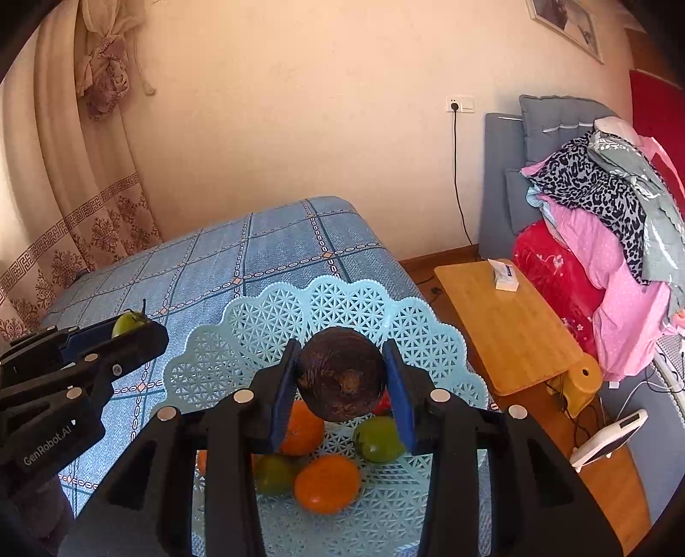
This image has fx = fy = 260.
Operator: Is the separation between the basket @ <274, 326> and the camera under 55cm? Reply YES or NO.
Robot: YES
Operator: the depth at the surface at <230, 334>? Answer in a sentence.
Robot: By my estimate, the surface at <230, 334> is 20.7cm from the camera.
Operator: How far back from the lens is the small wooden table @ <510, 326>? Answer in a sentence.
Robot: The depth of the small wooden table @ <510, 326> is 72.0cm.
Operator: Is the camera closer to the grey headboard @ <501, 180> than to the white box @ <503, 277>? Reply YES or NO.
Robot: NO
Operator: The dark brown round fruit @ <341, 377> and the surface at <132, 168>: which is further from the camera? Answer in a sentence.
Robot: Depth comparison of the dark brown round fruit @ <341, 377> and the surface at <132, 168>: the farther is the surface at <132, 168>.
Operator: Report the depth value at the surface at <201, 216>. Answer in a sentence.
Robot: In camera coordinates, the surface at <201, 216> has a depth of 109.4cm.
